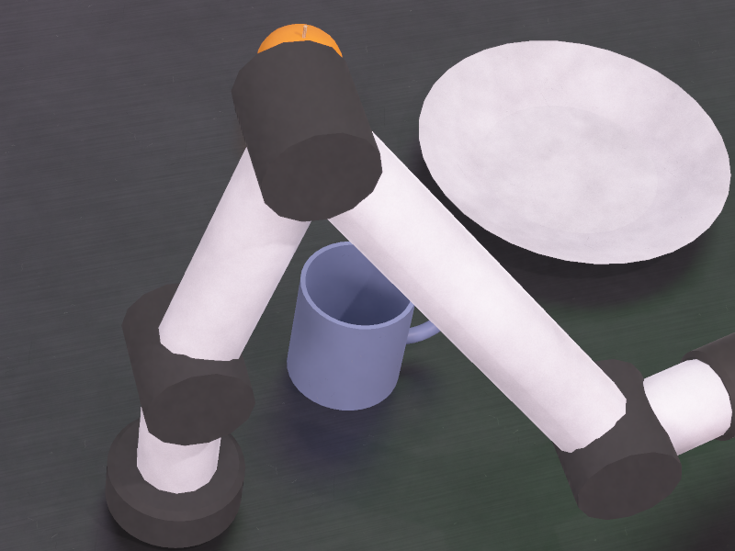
The picture puts the spot at 611,161 at a depth of 1.5 metres.
Measured from the camera, the mug near 344,350 is 1.3 metres away.
The plate near 574,151 has a depth from the camera of 1.5 metres.
